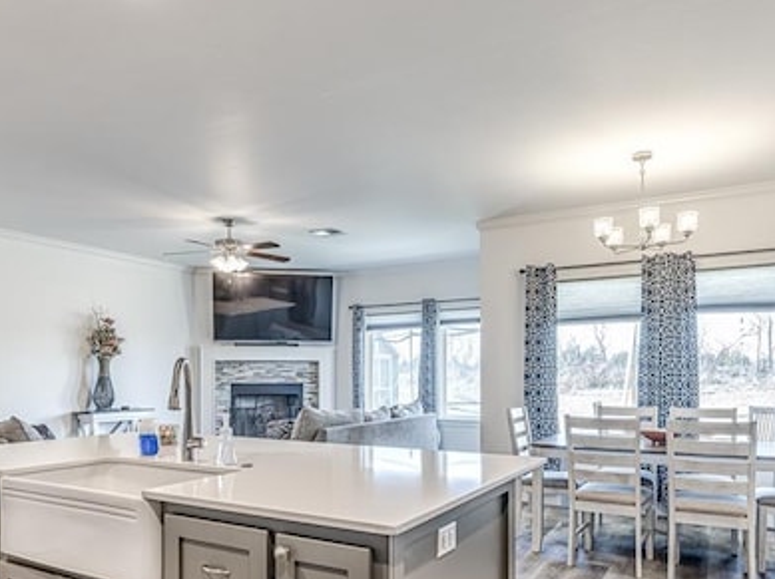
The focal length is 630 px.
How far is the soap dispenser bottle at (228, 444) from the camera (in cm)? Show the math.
Opposite edges: (222, 421), (229, 467)
Physical size ≈ 18.0 cm
Size in the image = √((229 − 222)² + (467 − 421)²) = 47 px
Distance = focal length × physical size ÷ size in the image = 630 × 18.0 ÷ 47 = 241.3 cm
